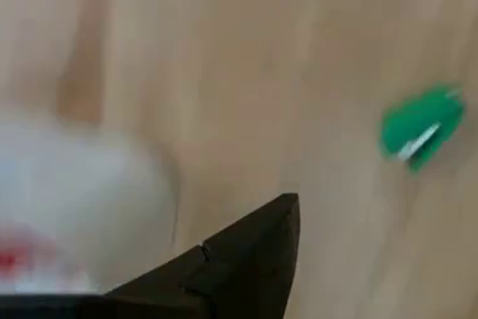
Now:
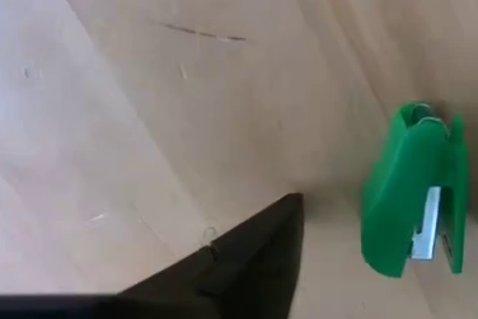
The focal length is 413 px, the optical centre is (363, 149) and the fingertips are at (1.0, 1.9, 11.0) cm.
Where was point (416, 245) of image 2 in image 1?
[404, 149]
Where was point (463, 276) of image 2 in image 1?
[417, 175]
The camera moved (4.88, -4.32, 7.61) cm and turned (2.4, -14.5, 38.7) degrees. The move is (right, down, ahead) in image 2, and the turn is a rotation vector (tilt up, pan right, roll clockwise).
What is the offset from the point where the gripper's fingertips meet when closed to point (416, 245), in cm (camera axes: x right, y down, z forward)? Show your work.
In image 1: (404, 149)
Lens distortion: small
Without the rotation = (404, 149) rotated by (-2.4, 14.5, -38.7) degrees = (502, 103)
Parallax in y = 103 - 245 = -142 px
Pixels from centre = 103 - 149 = -46 px
Depth = (focal length * move down - pixels from centre * move ahead) / parallax = (413 * (-4.32) - (-46) * 7.61) / (-142) = (-1784.16 - (-350.06)) / (-142) = -1434.1 / (-142) = 10.1 cm
Right of the camera = (x - centre x) * depth / focal length = (416 - 363) * 10.1 / 413 = 1.3 cm
Down from the camera = (y - centre y) * depth / focal length = (245 - 149) * 10.1 / 413 = 2.3 cm
Offset = (right, down, depth) - fingertips = (1.3, 2.3, 10.1) - (1.0, 1.9, 11.0) = (0.3, 0.4, -0.9) cm
Between the fingers? yes
